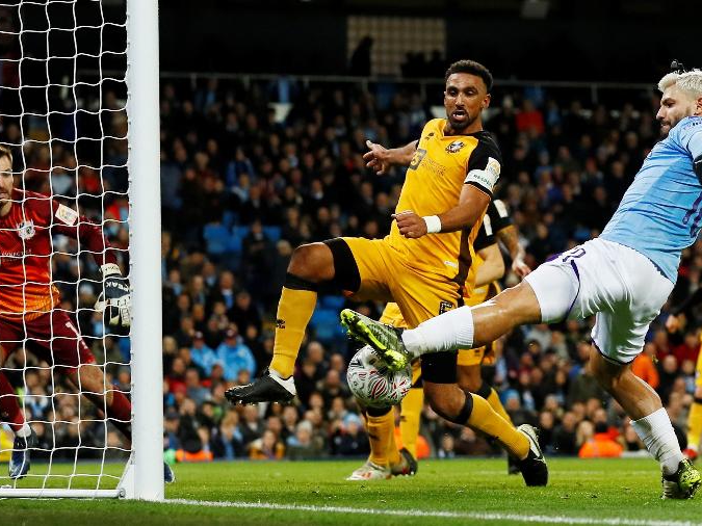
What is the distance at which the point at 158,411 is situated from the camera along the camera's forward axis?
6.88m

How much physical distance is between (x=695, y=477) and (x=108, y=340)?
11.5m

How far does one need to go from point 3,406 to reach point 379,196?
41.1 feet

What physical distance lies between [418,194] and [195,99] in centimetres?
1533

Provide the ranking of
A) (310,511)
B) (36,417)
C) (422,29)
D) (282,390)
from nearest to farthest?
1. (310,511)
2. (282,390)
3. (36,417)
4. (422,29)

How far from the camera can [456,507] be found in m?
6.76

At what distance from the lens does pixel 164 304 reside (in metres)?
18.9

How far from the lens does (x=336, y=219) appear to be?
21079 mm

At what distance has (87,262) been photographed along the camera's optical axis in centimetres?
1939

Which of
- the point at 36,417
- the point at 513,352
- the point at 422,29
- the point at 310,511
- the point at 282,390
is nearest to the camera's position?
the point at 310,511

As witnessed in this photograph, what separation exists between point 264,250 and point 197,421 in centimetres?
376

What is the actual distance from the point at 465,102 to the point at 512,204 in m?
14.1

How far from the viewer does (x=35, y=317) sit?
9.76 m

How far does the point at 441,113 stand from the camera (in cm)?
2518

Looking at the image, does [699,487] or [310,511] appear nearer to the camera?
[310,511]

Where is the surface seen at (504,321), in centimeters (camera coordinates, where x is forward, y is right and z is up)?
(667, 78, -30)

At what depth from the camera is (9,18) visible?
18.7 m

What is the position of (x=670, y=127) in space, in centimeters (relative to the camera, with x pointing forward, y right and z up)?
(748, 180, 77)

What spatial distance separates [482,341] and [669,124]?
1835 millimetres

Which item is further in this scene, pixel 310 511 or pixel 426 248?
pixel 426 248

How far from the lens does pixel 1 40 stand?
1575cm

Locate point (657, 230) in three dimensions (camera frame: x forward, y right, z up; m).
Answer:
(7.09, 1.64, 0.18)

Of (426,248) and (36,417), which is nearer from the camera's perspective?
(426,248)
